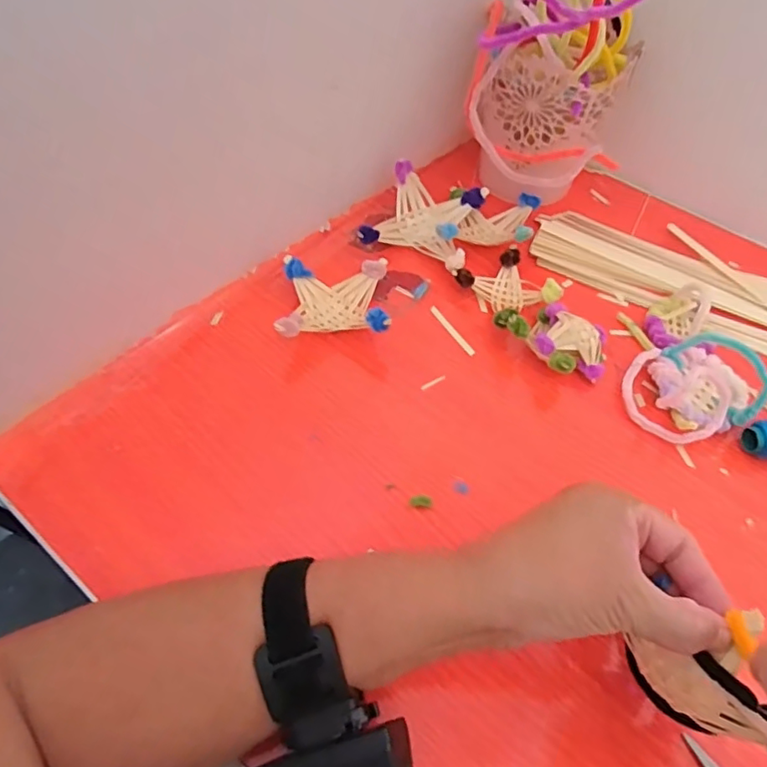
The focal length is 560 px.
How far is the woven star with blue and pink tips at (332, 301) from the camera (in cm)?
44.7
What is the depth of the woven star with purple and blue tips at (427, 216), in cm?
50.3
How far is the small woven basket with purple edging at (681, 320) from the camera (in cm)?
45.0
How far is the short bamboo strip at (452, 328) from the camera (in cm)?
46.1
